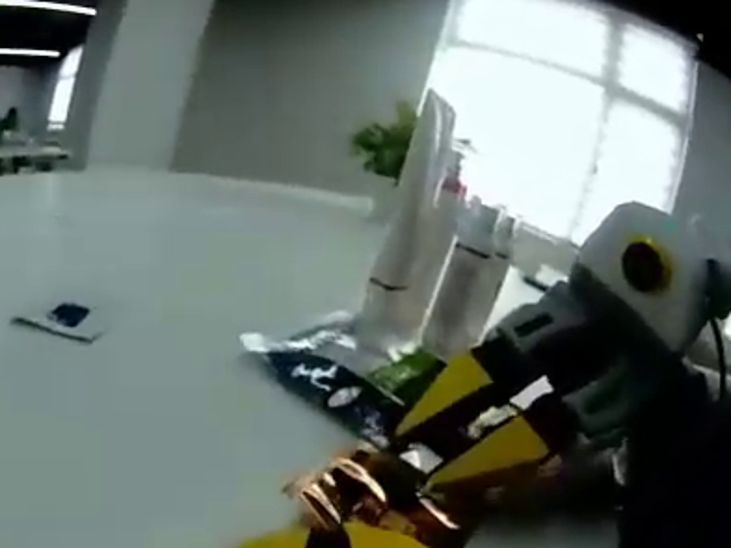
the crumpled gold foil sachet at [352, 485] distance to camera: 0.12 metres.
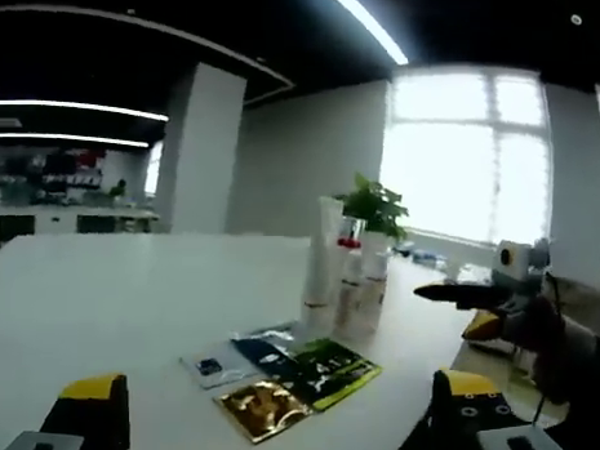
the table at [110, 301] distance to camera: 0.34 metres.
